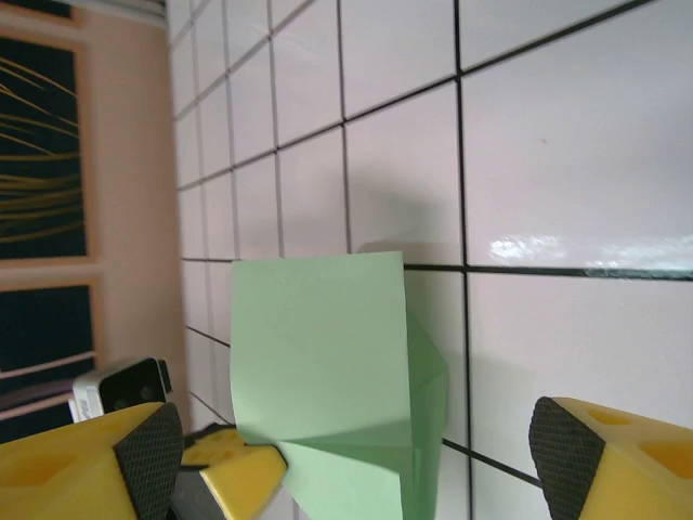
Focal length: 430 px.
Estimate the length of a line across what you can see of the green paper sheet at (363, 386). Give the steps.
Real size: about 11.7 cm
Edges: (232, 386), (446, 386)
Apparent size = 446 - 232 = 214 px
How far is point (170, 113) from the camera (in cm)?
63.7
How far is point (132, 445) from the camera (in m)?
0.075
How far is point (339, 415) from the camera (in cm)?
20.8
